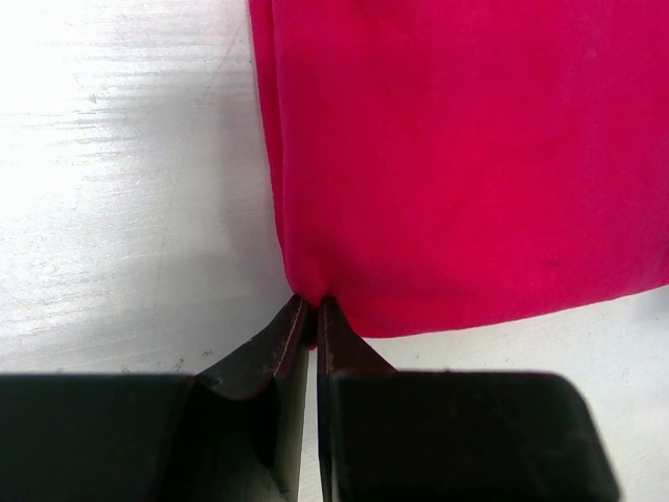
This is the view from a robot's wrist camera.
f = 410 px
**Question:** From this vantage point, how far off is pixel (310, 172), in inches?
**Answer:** Roughly 5.3 inches.

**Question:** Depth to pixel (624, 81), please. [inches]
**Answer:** Roughly 6.6 inches.

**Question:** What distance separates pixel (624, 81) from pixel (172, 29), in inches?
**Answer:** Roughly 6.9 inches.

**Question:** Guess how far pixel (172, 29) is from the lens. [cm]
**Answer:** Roughly 11.3 centimeters.

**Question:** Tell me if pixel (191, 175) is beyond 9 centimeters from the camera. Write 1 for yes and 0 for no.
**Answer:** 1

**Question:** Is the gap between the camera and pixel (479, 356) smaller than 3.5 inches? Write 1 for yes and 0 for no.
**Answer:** 0

